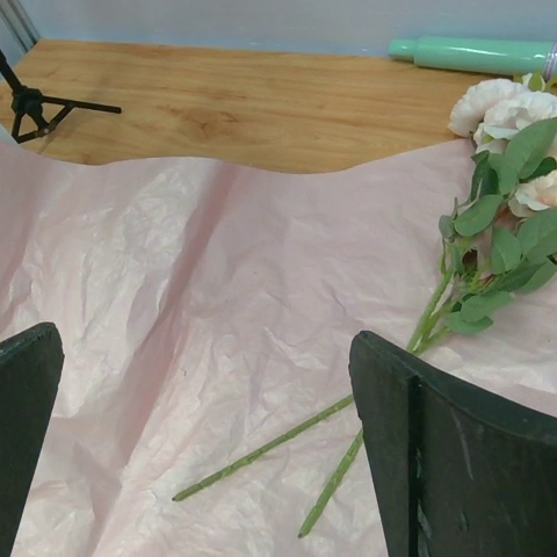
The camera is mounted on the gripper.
**Question:** Tearing strips off a print of this image starting at its top, which of the leaf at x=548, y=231 or the flower at x=490, y=92 is torn away first?
**Answer:** the flower

**Question:** Rejecting the object shown lower in the frame, which of the flower at x=490, y=92 or the leaf would be chosen?
**Answer:** the flower

